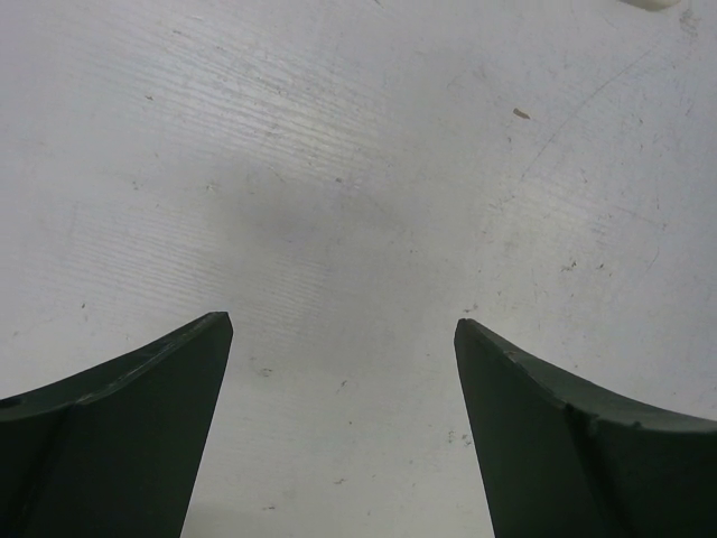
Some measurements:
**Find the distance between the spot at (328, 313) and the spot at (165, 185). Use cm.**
12.1

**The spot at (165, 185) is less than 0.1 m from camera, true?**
no

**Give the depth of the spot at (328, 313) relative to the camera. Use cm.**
28.0

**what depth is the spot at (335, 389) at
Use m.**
0.295

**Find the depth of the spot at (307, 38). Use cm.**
23.8

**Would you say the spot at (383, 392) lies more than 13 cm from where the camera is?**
yes

